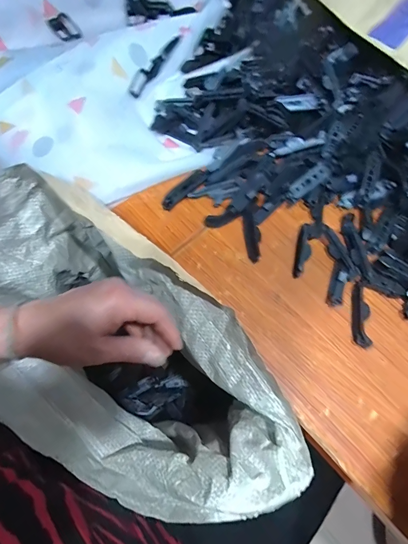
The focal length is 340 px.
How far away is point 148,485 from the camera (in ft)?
1.182

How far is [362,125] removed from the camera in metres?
0.496

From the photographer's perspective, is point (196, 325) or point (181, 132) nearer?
point (196, 325)

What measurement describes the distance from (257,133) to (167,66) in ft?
0.610

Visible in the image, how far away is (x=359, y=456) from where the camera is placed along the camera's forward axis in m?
0.340

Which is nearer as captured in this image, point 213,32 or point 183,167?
point 183,167

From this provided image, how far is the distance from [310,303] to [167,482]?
24.5 centimetres

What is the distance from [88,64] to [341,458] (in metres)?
0.573

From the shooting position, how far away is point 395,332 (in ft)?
1.277

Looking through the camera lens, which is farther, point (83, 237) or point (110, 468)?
point (83, 237)

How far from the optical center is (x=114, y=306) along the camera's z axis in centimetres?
28.2

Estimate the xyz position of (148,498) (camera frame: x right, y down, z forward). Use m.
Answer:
(-0.057, 0.231, 0.348)

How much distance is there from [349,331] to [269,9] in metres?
0.530

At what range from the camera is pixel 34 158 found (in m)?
0.453

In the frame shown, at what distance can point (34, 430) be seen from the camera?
35.0 centimetres

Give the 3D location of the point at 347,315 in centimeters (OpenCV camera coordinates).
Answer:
(16.6, 5.0, 39.1)

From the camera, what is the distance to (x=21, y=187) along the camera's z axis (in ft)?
1.298

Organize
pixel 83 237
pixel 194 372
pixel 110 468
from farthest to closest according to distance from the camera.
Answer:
pixel 194 372
pixel 83 237
pixel 110 468

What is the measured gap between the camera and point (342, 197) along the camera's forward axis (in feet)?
1.452

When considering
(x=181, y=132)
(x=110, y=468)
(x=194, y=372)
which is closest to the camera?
(x=110, y=468)

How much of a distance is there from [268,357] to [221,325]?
0.063m

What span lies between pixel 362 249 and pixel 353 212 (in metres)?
0.068

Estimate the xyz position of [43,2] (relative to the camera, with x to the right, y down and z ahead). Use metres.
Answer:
(-0.249, -0.418, 0.527)
